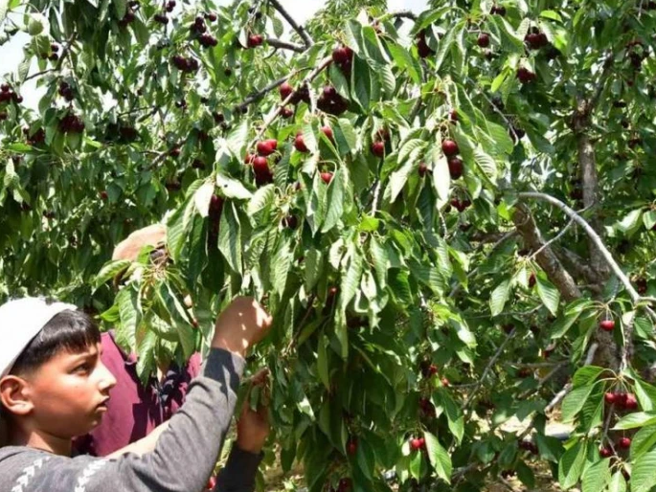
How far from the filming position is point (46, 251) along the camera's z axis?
2.95 m

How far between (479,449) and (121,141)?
73.5 inches

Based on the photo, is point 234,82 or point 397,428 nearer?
point 397,428

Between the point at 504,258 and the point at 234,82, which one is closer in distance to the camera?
the point at 504,258

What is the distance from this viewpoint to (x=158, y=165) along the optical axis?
10.1 ft

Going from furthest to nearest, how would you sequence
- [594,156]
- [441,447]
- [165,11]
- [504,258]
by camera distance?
1. [594,156]
2. [165,11]
3. [504,258]
4. [441,447]

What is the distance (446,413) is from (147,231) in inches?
43.1

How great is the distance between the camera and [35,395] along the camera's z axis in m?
1.29

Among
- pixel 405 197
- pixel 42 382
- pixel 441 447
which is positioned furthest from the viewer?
pixel 441 447

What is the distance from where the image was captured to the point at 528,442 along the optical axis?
2.91 m

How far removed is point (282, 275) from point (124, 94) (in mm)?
2129

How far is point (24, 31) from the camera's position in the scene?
1.87 meters

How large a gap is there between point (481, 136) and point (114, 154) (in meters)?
1.84

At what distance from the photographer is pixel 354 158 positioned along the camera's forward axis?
1.47 meters

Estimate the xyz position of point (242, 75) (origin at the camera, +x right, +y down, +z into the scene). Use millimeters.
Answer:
(-451, -904, 3937)

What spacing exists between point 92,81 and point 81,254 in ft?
2.17

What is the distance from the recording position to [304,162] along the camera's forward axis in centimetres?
135

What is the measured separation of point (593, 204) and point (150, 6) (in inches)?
85.0

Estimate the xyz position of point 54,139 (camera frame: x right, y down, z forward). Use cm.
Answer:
(-91, -35, 246)

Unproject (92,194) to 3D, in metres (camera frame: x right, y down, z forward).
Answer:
(-0.90, -0.20, 2.85)

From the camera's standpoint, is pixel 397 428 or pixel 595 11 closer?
pixel 397 428

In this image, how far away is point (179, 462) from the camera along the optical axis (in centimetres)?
113

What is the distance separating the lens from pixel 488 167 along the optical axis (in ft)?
5.05
